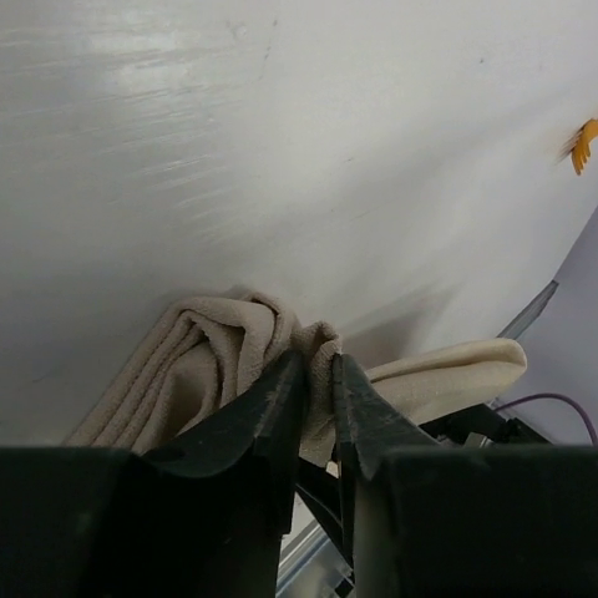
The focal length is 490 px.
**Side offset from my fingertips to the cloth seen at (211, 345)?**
The lateral offset of the cloth seen at (211, 345) from the gripper fingertips is 27 millimeters to the left.

